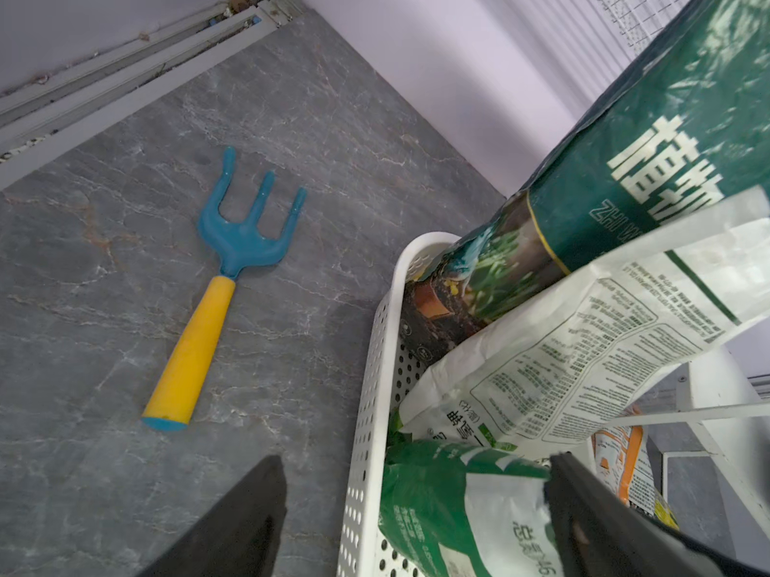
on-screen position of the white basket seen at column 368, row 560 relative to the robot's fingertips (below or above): Below
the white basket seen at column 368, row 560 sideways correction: Left by 24 millimeters
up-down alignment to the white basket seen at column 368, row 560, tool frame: Down by 117 millimeters
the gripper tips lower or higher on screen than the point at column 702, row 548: Higher
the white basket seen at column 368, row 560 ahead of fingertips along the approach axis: 33 millimeters
